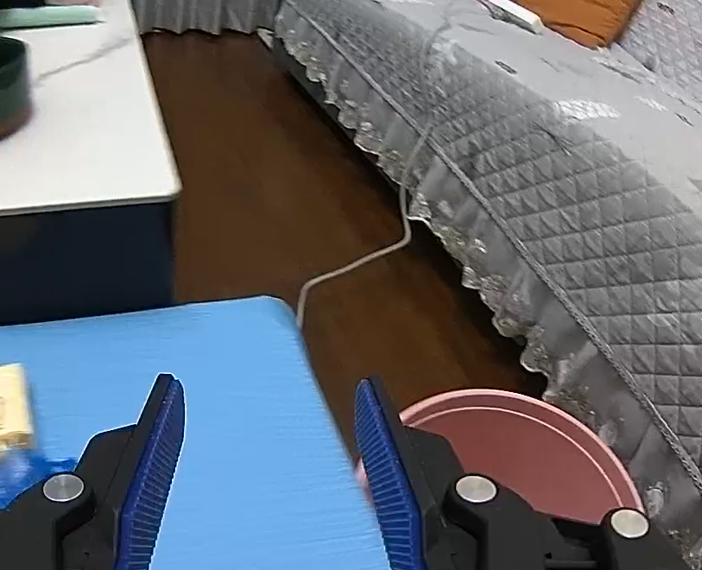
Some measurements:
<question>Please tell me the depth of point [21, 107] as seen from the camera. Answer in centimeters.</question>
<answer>Around 34.1 cm</answer>
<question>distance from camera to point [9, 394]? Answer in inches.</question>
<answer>Around 10.3 in</answer>
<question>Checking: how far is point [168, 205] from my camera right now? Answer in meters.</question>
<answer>Around 0.328 m</answer>
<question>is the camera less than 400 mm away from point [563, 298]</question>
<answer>No</answer>
